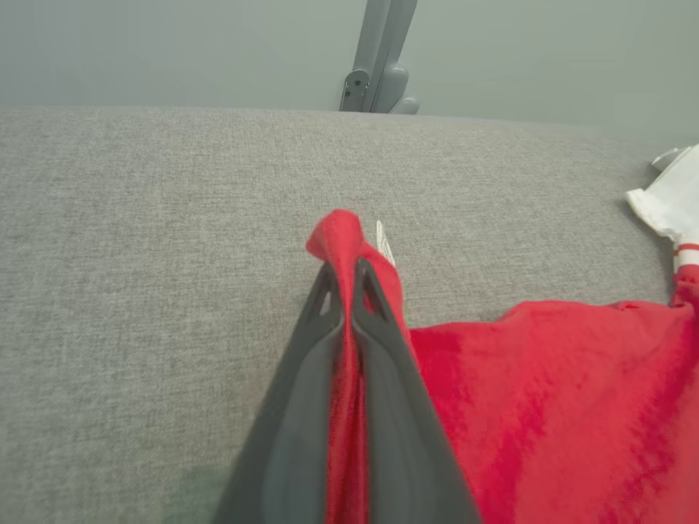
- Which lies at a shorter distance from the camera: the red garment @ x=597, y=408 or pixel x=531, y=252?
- The red garment @ x=597, y=408.
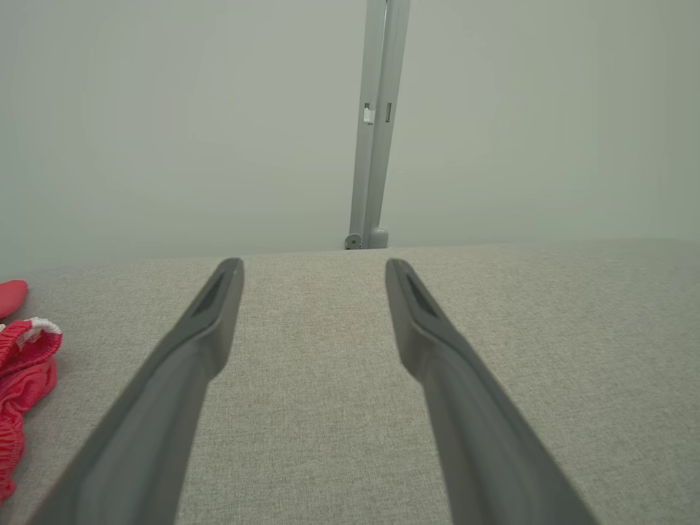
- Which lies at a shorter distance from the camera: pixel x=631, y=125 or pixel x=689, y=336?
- Pixel x=689, y=336.
